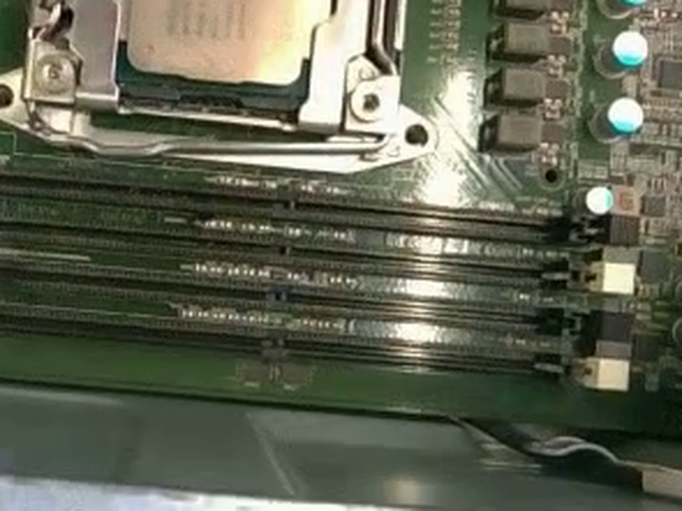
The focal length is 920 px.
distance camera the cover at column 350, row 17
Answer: 20.7 cm
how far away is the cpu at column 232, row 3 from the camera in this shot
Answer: 20.0 cm
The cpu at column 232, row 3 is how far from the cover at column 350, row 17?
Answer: 2.6 cm
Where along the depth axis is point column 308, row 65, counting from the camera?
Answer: 20.6 cm
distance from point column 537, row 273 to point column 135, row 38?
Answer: 10.3 cm
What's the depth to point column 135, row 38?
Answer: 19.6 cm
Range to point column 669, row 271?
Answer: 22.2 cm
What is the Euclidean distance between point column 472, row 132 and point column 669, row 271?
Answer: 5.5 cm
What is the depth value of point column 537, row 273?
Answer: 21.4 cm
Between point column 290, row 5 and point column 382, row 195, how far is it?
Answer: 4.7 cm
